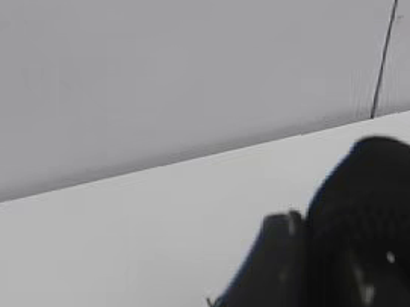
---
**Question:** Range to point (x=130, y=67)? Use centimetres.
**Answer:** Approx. 52.6 cm.

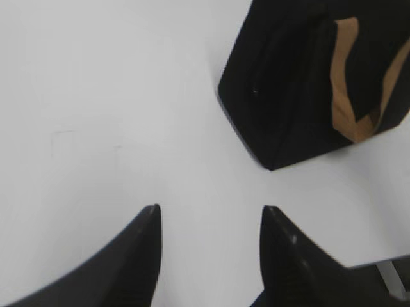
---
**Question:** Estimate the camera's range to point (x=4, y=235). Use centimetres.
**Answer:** Approx. 25.8 cm.

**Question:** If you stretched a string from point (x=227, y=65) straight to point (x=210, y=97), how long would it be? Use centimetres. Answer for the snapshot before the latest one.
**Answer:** Approx. 2.8 cm.

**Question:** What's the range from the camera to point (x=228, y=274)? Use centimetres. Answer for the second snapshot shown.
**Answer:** Approx. 27.4 cm.

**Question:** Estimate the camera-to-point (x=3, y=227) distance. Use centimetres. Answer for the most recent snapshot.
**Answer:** Approx. 26.1 cm.

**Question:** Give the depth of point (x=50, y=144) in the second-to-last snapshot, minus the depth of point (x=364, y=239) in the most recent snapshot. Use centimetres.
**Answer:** 22.0 cm.

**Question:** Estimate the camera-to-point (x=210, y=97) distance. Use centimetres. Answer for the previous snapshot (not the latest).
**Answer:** Approx. 56.9 cm.

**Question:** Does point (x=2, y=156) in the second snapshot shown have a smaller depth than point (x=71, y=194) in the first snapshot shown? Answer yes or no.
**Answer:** Yes.

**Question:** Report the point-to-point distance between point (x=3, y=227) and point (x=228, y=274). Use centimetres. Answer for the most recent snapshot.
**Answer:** Approx. 19.1 cm.

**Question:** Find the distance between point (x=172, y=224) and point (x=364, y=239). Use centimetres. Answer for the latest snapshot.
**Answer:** Approx. 19.1 cm.

